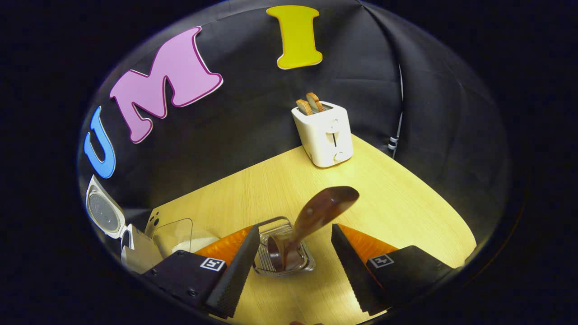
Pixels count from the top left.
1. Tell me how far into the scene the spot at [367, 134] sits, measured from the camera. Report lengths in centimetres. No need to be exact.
54 centimetres
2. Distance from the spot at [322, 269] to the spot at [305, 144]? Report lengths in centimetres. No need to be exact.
38 centimetres
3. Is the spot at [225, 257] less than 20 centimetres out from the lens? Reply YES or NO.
YES
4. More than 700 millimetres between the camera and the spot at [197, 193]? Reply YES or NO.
NO
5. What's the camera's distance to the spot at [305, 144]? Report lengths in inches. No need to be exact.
17 inches
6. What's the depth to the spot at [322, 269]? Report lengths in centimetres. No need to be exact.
19 centimetres
